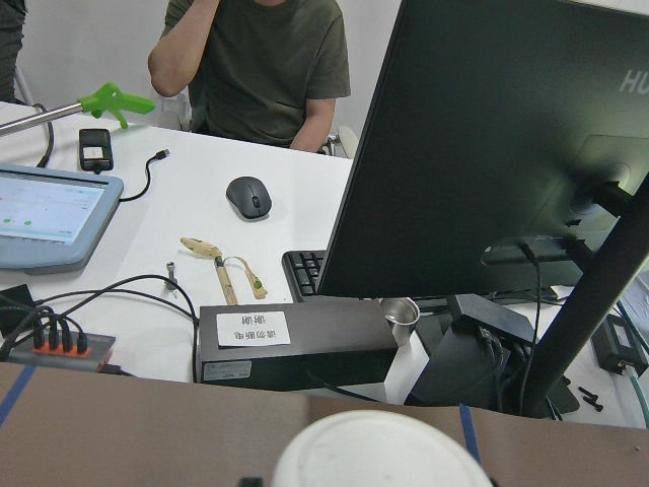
- Check: pixel (508, 341) nearer than 50 centimeters to camera? Write 1 for yes and 0 for no.
- 0
- Estimate the camera's range to pixel (22, 276).
- 62 centimeters.
- Guess how far pixel (247, 22) is from the lens.
- 117 centimeters.
- Tell which is farther away: pixel (151, 412) or pixel (111, 308).
- Pixel (111, 308).
- In this image, which is closer: pixel (146, 451) or pixel (250, 118)?
- Pixel (146, 451).
